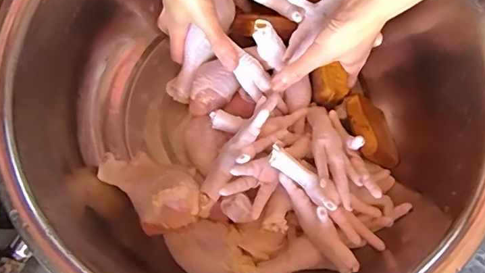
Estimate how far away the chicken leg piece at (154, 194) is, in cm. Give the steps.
Opposite edges: (110, 153), (176, 229)
Physical size ≈ 10.1 cm
Apparent size = sqrt((176 - 110)^2 + (229 - 153)^2) = 101 px
Focal length ≈ 440 px
Distance from the camera = focal length * physical size / apparent size = 440 * 10.1 / 101 = 44.0 cm
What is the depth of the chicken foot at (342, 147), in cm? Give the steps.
Opposite edges: (312, 106), (352, 209)
Physical size ≈ 10.7 cm
Apparent size = sqrt((352 - 312)^2 + (209 - 106)^2) = 110 px
Distance from the camera = focal length * physical size / apparent size = 440 * 10.7 / 110 = 42.8 cm
